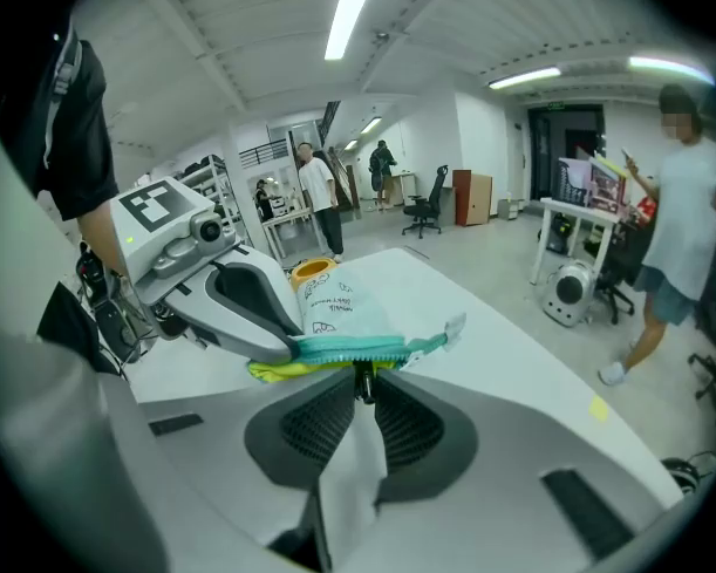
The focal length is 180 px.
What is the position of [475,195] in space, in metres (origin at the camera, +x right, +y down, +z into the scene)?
(2.015, -1.585, 2.521)

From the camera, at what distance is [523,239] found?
6.524ft

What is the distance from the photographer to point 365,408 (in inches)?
6.31

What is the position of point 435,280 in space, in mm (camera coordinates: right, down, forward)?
(148, -11, 323)

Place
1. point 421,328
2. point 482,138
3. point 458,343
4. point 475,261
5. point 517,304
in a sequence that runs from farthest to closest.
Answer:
point 482,138
point 475,261
point 517,304
point 421,328
point 458,343

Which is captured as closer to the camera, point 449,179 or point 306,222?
point 449,179

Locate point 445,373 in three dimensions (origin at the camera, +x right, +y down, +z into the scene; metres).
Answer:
(0.095, 0.095, 0.171)

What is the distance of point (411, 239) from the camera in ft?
8.977

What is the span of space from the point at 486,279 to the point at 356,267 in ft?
5.314

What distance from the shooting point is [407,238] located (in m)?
2.840

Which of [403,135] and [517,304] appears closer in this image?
[517,304]

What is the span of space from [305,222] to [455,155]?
3.584m

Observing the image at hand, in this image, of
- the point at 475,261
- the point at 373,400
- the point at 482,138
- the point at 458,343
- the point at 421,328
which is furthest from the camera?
the point at 482,138

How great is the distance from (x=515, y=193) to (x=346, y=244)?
392.5cm

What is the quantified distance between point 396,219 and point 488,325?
3.799 meters

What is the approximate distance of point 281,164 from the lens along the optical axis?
16.755 feet

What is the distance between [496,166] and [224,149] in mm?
4867

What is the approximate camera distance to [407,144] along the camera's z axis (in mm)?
3436

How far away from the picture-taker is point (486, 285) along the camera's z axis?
1407 mm

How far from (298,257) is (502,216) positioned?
4232 millimetres

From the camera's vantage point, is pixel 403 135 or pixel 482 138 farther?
pixel 403 135

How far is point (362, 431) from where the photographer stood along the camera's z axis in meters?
0.140

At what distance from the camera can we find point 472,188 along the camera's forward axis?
245.2cm
